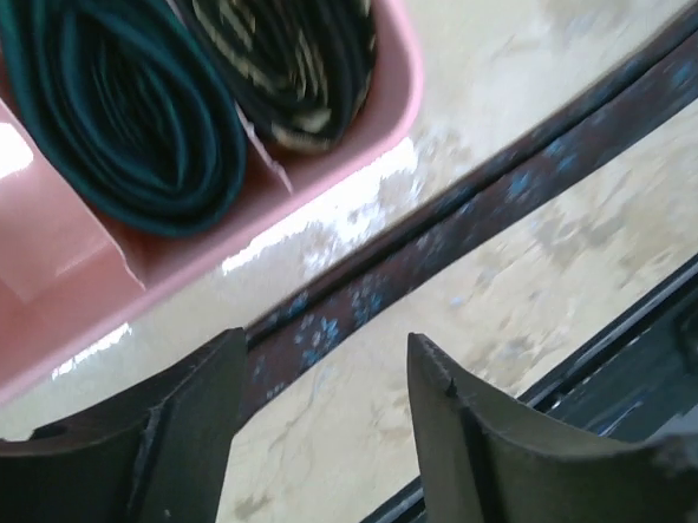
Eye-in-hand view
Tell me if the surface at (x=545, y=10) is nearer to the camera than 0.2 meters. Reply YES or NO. NO
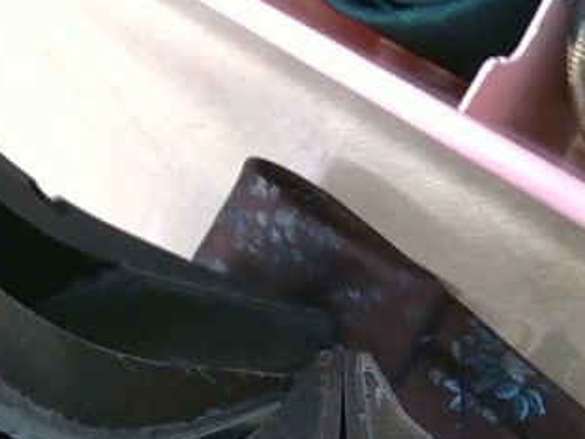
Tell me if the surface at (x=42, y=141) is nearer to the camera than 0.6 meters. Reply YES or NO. YES
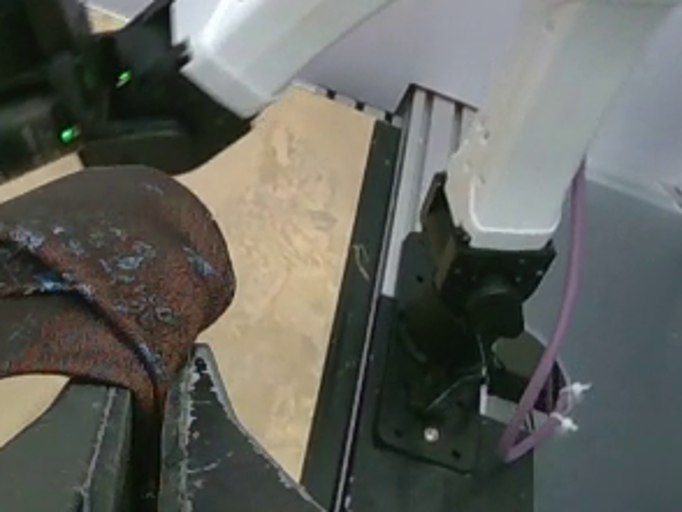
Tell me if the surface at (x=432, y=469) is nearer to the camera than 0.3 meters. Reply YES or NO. NO
